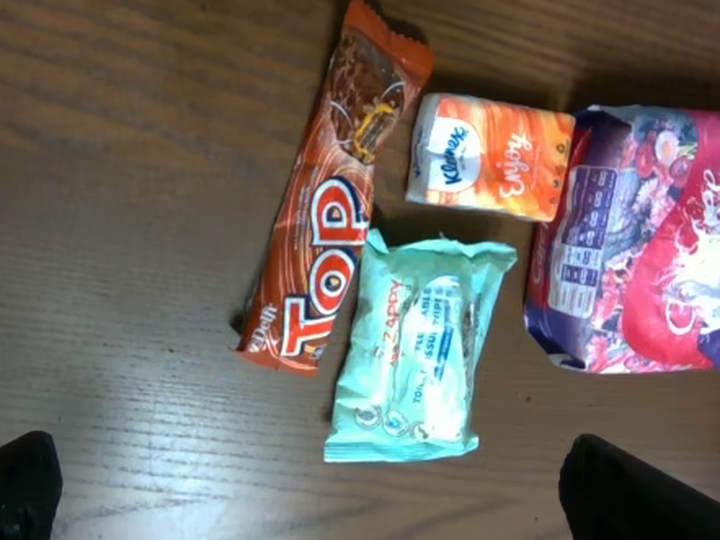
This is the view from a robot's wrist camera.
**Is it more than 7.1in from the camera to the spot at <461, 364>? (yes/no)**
yes

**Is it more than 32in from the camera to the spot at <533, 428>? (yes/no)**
no

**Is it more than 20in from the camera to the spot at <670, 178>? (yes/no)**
no

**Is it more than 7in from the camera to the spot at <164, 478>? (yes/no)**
yes

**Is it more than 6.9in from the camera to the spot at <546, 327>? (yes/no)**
yes

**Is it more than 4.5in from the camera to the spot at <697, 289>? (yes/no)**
yes

